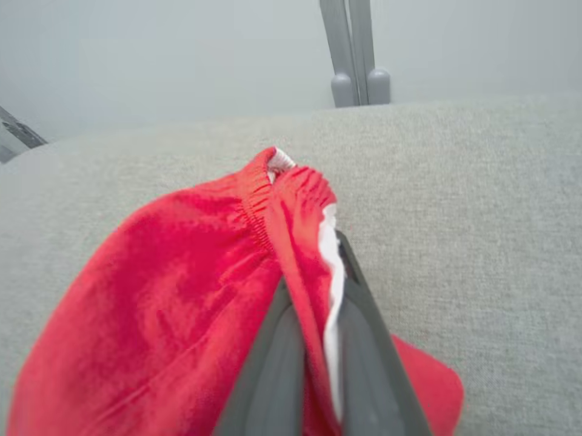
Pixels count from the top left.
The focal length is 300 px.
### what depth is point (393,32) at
approx. 45.7 centimetres

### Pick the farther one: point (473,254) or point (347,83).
point (347,83)

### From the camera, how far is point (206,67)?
approx. 59.7 centimetres

